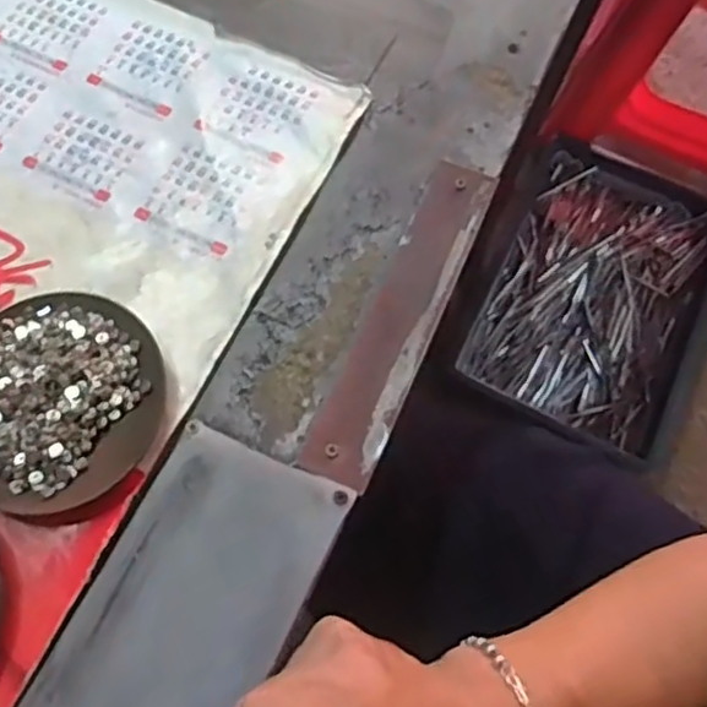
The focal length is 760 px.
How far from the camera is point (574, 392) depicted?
3.581 feet

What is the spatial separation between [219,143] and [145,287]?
10.7 cm

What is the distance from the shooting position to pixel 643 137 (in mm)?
1122

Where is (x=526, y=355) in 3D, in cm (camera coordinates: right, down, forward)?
(23.9, -0.1, 109.7)

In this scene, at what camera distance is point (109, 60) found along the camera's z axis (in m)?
0.483

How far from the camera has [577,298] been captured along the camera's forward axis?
1126mm

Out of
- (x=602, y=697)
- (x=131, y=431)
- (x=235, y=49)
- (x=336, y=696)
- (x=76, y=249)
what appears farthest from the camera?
(x=235, y=49)

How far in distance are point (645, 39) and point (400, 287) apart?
79.1 centimetres

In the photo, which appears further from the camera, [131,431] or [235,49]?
[235,49]

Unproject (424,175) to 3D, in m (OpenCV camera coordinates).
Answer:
(0.042, -0.109, 0.461)

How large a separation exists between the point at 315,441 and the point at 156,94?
0.816 feet

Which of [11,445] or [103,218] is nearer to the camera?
[11,445]

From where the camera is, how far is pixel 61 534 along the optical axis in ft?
1.232

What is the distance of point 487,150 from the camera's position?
46.8 cm

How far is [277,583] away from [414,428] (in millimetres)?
177

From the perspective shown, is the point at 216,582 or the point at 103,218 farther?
the point at 103,218

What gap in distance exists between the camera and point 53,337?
39.8 centimetres

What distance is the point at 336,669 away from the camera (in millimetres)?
295

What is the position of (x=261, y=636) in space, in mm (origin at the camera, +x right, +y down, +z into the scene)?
(-44, 129, 363)

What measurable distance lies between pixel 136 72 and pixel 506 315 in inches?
29.39

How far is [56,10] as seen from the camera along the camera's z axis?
0.494 meters

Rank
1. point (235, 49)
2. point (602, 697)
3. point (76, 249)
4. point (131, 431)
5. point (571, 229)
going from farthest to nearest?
point (571, 229) → point (235, 49) → point (76, 249) → point (131, 431) → point (602, 697)

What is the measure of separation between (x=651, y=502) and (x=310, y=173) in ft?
0.989
